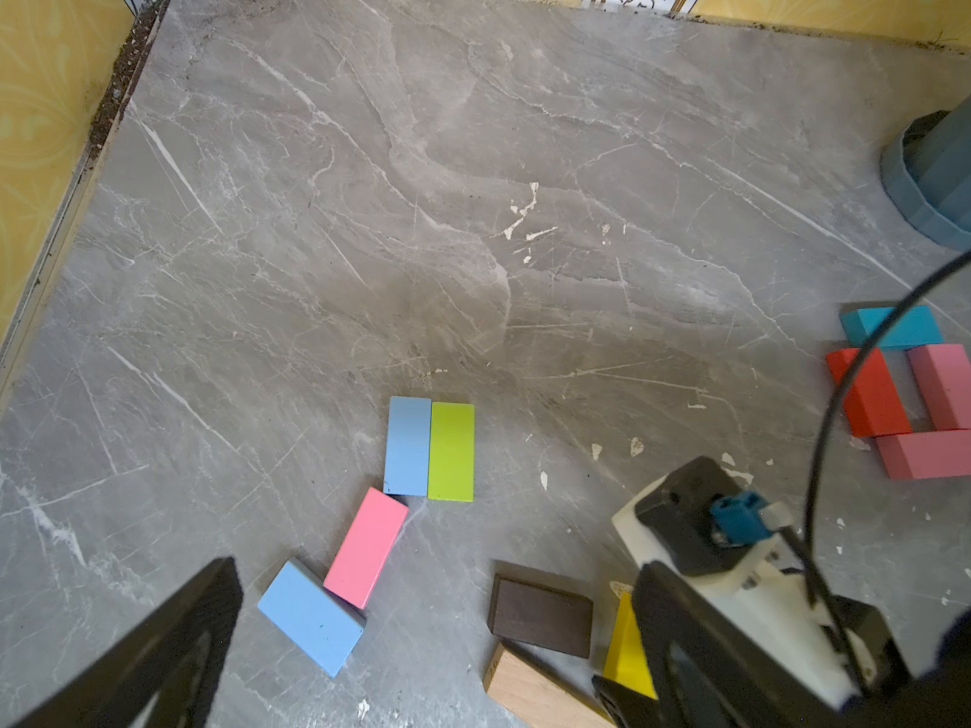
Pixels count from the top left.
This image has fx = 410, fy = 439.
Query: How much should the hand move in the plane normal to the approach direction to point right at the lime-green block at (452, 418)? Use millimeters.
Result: 16 right, then 76 down
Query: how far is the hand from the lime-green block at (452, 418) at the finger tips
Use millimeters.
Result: 185
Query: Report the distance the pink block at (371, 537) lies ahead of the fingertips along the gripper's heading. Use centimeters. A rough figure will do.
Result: 12
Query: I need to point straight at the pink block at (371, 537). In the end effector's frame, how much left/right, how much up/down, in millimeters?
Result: 36 left, then 124 down
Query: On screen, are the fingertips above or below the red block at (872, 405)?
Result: below
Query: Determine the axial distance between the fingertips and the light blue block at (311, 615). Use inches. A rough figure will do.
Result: 3
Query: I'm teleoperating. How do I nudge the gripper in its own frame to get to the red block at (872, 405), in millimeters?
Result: 322 right, then 78 down, then 184 forward
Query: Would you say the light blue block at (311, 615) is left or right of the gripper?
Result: left
